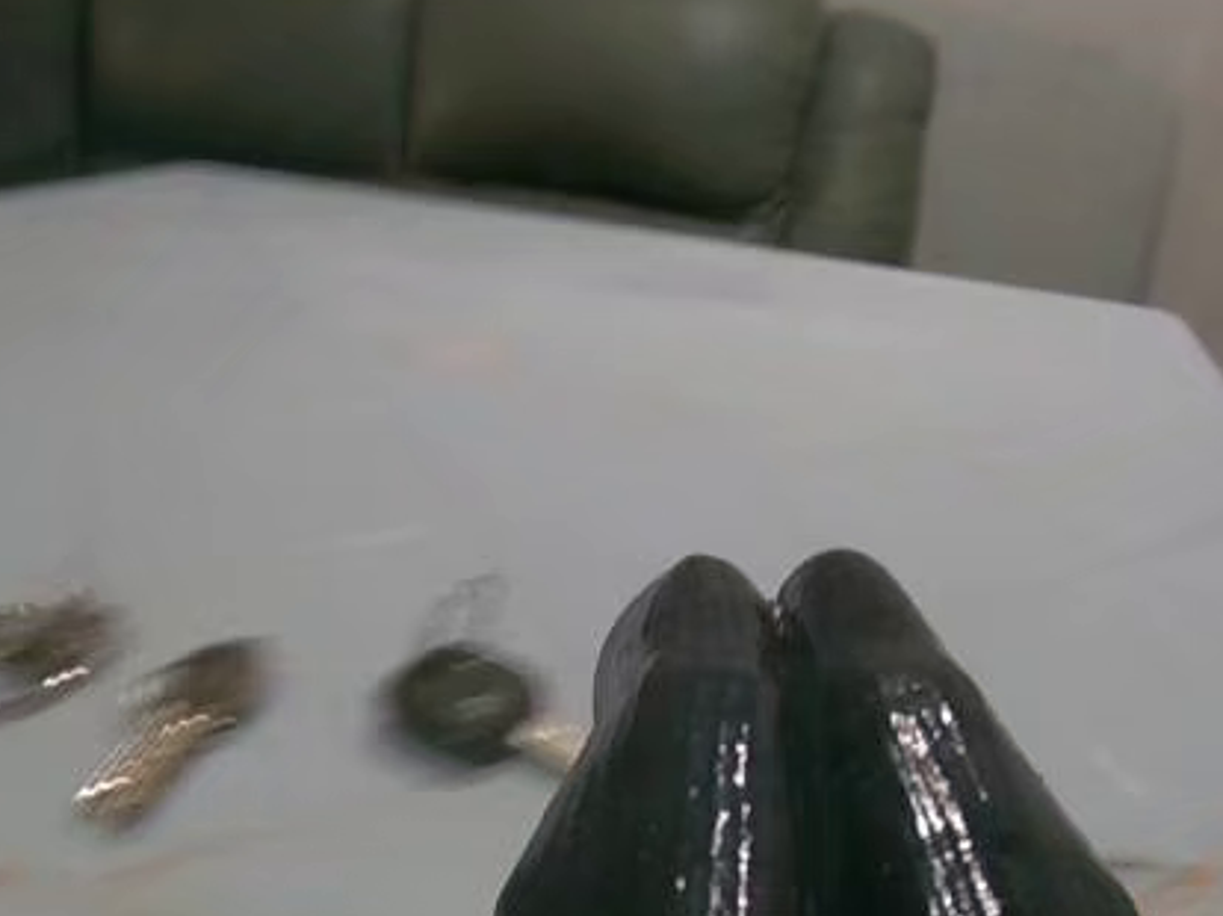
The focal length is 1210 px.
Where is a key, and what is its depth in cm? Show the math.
Location: (211, 689)
Opposite edges: (78, 810), (257, 641)
Size in the image = √((257 − 78)² + (810 − 641)²) = 246 px
Actual size ≈ 5.4 cm
Distance from the camera = focal length × actual size ÷ size in the image = 1210 × 5.4 ÷ 246 = 26.6 cm
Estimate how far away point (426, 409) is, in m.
0.470
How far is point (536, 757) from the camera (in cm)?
26.7
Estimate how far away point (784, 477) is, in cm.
44.5
